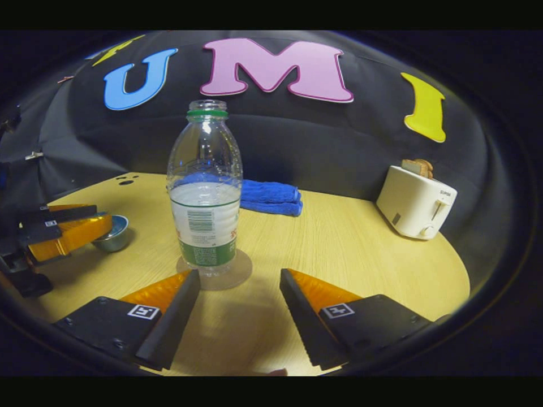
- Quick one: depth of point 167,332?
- I'd say 0.053 m.
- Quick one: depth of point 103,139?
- I'd say 0.497 m.
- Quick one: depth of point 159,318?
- I'd say 0.060 m.
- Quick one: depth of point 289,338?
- I'd say 0.130 m.
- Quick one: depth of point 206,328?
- I'd say 0.126 m.
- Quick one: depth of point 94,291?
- I'd say 0.118 m.
